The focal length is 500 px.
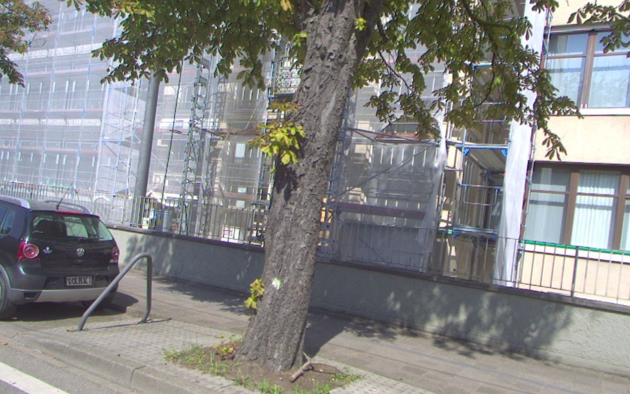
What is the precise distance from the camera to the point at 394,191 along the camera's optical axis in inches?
530

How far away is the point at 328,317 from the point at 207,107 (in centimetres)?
1077

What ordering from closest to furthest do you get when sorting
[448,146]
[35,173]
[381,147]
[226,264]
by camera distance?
[226,264] → [448,146] → [381,147] → [35,173]

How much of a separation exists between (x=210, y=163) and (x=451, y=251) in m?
8.70

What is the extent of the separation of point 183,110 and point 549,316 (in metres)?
14.1

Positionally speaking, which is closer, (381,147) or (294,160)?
(294,160)

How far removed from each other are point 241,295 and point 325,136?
5.86 meters

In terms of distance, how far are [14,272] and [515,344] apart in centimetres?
697

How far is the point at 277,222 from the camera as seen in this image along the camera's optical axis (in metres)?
4.90

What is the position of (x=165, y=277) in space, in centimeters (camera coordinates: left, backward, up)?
(336, -1118, -174)

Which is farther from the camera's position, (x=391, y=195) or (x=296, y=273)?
(x=391, y=195)

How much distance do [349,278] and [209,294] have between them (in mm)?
2763

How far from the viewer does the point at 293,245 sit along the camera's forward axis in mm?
4784

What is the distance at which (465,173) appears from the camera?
616 inches

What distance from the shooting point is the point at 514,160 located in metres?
12.6

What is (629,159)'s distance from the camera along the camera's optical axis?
48.5 ft

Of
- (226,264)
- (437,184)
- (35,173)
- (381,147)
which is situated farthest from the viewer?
(35,173)

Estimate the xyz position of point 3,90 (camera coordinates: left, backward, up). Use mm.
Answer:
(18302, -29930, 6009)

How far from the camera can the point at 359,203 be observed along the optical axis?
15.4 meters

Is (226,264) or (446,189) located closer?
(226,264)

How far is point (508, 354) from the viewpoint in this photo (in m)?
7.35

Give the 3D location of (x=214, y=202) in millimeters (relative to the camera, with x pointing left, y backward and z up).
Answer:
(3650, -18316, -207)

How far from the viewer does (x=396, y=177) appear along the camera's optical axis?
13472 millimetres
